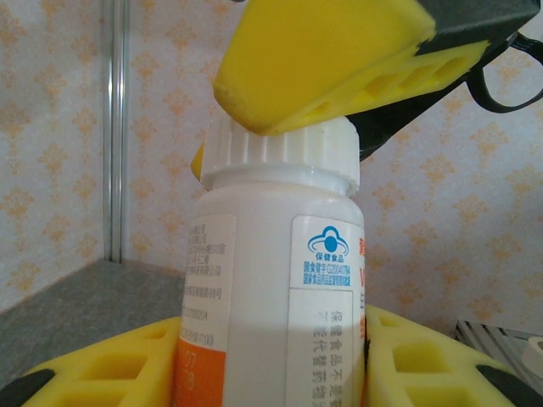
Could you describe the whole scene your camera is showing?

A white plastic bottle with a ribbed lid and Chinese writing on its label stands close to my camera, with yellow and black gripper parts around it. Behind it are a grey surface and a pale wall with a repeating decoration. A vertical metallic strip runs down the wall on the left.

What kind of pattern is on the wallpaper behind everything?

Small orange floral motifs

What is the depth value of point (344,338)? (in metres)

0.065m.

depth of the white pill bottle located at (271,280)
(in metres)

0.062m.

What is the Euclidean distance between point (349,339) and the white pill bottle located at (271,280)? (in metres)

0.020m.

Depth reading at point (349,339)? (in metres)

0.066m.

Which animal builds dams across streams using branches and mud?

The beaver

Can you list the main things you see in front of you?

Bottle, yellow gripper fingers, wall, grey surface

